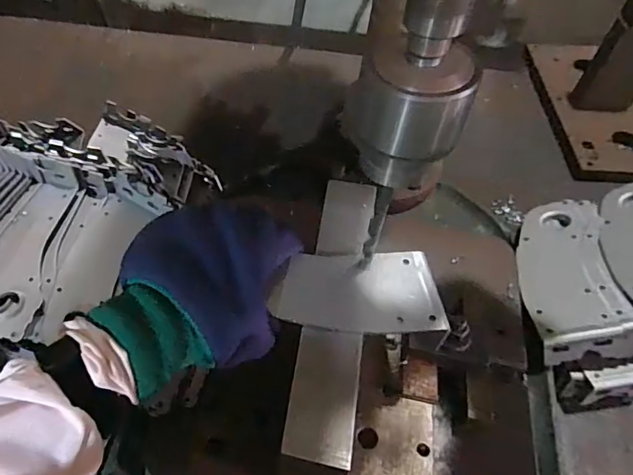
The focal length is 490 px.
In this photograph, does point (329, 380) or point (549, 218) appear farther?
point (549, 218)

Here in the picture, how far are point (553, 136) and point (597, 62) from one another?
0.110 metres

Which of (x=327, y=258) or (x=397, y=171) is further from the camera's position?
(x=327, y=258)

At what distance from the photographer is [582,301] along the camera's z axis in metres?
0.483

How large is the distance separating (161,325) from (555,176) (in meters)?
0.596

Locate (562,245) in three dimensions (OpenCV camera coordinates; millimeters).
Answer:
(240, 7, 535)

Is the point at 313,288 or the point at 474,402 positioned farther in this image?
the point at 474,402

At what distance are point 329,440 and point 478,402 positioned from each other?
166 mm

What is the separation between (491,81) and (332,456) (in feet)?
2.309

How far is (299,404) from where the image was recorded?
299mm

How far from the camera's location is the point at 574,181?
0.691 m

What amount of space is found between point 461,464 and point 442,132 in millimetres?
302

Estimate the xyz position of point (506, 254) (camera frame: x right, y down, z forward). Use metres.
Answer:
(0.187, 0.016, 0.533)

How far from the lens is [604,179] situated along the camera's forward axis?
26.78 inches

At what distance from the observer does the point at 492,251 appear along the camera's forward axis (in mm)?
533

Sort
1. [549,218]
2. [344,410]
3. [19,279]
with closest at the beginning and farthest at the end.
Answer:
[344,410]
[19,279]
[549,218]

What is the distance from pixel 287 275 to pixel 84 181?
0.874ft

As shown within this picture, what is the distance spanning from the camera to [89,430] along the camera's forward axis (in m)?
0.249

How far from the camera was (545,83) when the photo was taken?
0.809 metres

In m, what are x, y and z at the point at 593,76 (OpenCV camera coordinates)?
(0.375, -0.224, 0.737)

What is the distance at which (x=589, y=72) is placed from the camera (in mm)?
745

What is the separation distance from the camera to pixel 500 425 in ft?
1.404

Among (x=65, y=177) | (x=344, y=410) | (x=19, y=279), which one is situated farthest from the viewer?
(x=65, y=177)
